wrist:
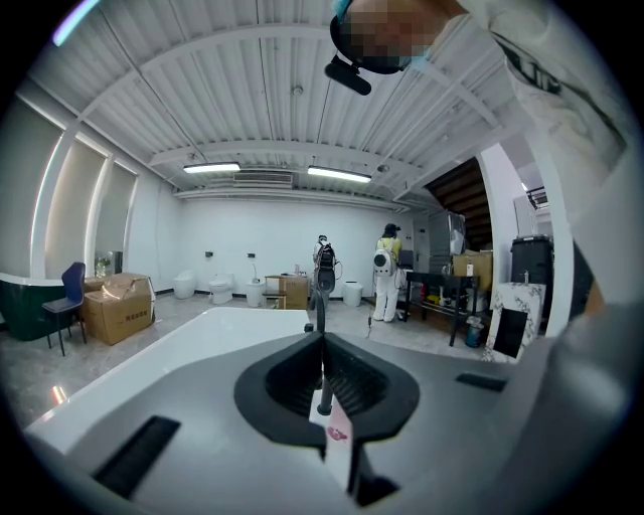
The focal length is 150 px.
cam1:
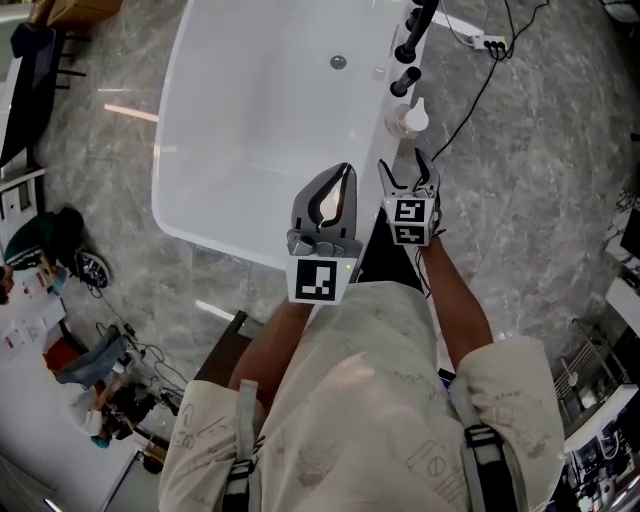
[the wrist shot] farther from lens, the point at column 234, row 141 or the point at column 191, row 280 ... point at column 191, row 280
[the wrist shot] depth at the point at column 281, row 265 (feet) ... 12.3
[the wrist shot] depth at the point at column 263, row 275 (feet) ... 12.1
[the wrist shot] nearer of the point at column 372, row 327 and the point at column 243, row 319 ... point at column 243, row 319
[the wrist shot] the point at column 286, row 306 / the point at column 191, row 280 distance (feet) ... 8.4
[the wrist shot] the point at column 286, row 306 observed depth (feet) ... 9.4
